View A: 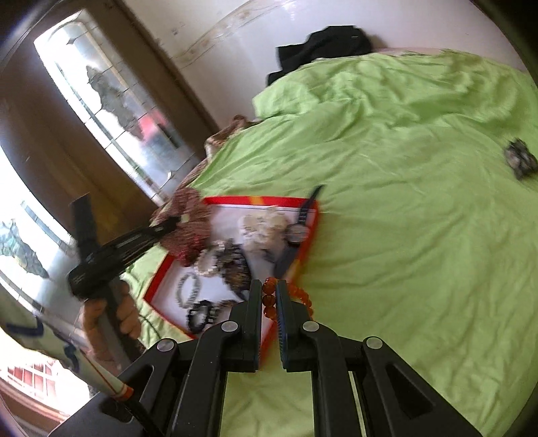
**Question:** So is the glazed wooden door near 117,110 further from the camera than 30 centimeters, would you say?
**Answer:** yes

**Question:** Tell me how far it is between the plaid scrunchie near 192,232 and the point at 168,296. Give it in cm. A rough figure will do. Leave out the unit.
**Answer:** 16

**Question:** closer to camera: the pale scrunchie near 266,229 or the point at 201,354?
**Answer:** point at 201,354

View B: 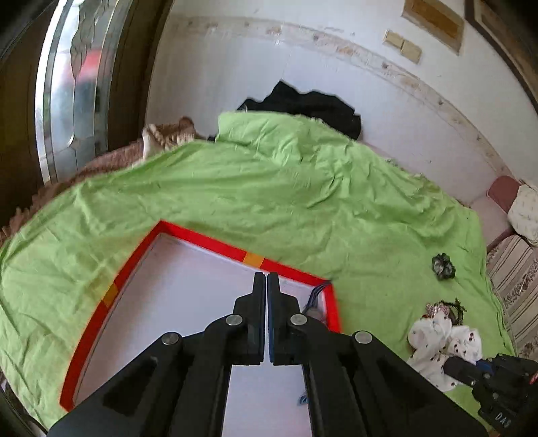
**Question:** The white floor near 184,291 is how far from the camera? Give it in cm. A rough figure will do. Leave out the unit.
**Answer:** 22

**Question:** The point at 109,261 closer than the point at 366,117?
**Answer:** yes

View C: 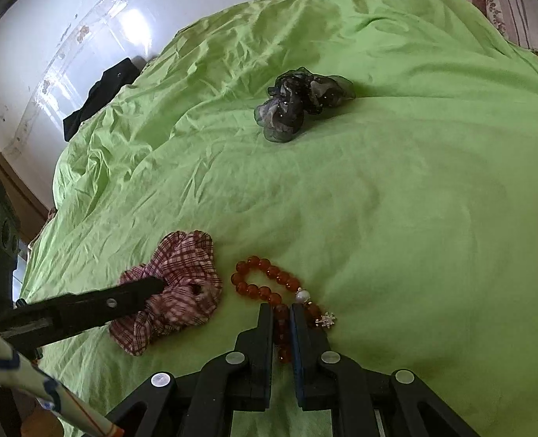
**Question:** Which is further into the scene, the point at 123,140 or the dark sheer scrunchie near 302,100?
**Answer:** point at 123,140

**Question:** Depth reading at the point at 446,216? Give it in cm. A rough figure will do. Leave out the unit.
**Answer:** 10

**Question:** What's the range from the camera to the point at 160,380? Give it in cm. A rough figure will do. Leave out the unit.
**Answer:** 6

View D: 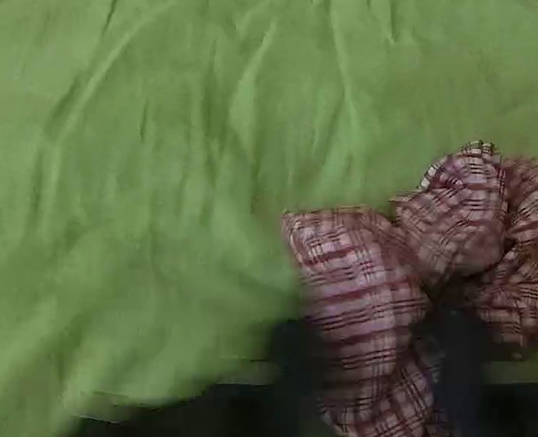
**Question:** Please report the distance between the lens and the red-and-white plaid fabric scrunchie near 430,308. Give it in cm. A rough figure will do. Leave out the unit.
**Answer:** 10

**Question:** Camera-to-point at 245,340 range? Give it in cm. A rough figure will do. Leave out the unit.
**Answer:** 11

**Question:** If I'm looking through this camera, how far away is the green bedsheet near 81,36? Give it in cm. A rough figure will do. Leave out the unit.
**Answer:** 13

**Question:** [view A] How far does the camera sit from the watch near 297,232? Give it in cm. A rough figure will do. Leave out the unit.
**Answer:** 31

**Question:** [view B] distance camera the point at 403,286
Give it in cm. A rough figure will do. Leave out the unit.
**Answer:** 37

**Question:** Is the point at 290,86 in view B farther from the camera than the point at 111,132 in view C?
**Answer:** yes

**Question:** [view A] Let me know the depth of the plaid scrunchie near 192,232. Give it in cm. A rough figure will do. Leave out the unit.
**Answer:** 27

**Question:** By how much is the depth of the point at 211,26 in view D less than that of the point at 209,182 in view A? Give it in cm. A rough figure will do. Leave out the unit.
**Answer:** 43

